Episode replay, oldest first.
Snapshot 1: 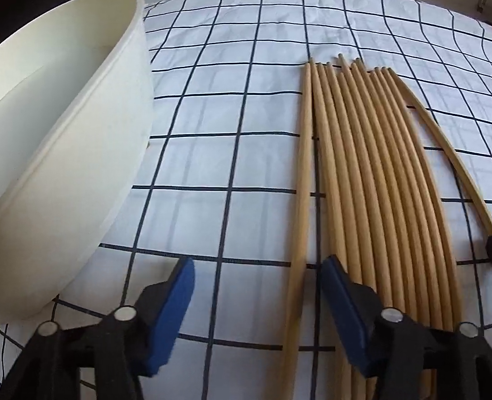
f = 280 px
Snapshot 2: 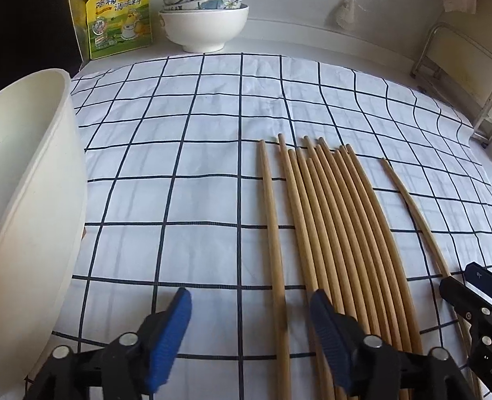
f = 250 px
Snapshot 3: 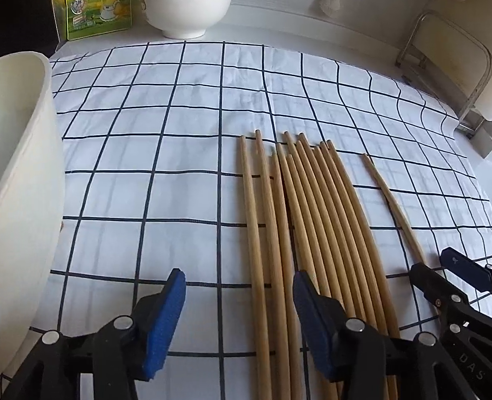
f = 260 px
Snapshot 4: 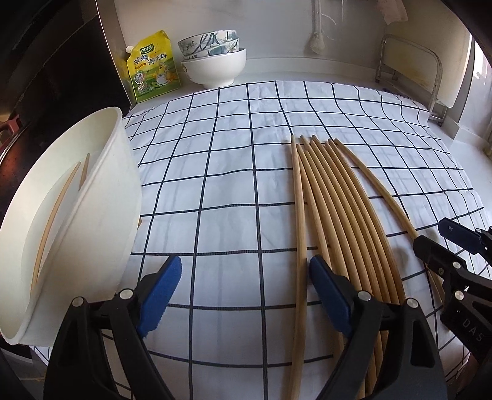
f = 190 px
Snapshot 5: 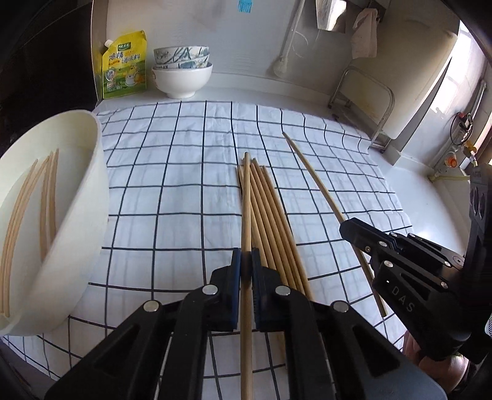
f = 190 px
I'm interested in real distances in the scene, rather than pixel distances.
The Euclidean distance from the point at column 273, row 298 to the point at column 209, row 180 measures 7in.
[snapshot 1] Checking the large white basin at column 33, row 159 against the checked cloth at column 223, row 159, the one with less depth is the large white basin.
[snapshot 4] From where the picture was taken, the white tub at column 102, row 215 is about 3in away.
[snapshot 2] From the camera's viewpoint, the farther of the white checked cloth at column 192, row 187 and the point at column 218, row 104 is the point at column 218, row 104.
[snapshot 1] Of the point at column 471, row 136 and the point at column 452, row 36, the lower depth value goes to the point at column 471, row 136.
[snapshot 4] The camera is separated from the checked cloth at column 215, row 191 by 6in.
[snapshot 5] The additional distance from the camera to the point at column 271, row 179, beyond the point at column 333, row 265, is 2in.
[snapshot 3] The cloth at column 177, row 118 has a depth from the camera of 8in.
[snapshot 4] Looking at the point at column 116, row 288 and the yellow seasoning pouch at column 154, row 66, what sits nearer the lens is the point at column 116, row 288.
